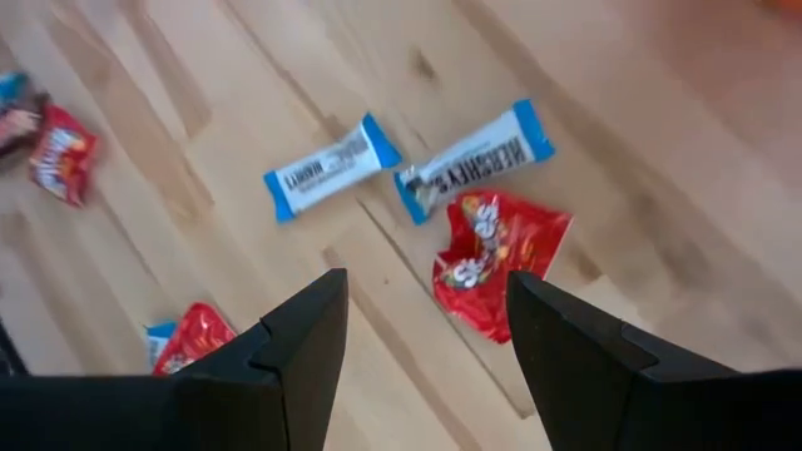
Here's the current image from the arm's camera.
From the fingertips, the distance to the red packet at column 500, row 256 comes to 11.7 cm.
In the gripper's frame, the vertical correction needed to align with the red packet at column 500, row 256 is 3.7 cm down.
